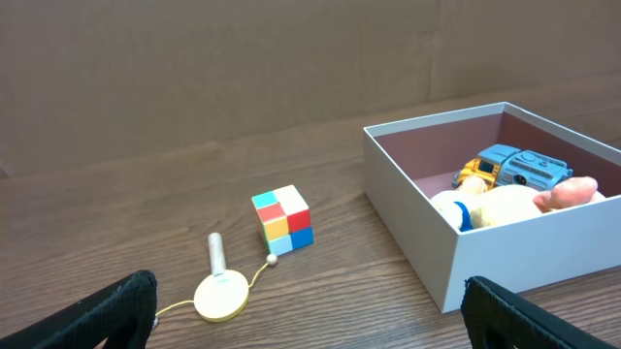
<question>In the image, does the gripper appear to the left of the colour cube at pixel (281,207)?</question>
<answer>No.</answer>
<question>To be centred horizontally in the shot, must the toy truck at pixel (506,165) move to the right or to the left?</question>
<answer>Left.</answer>
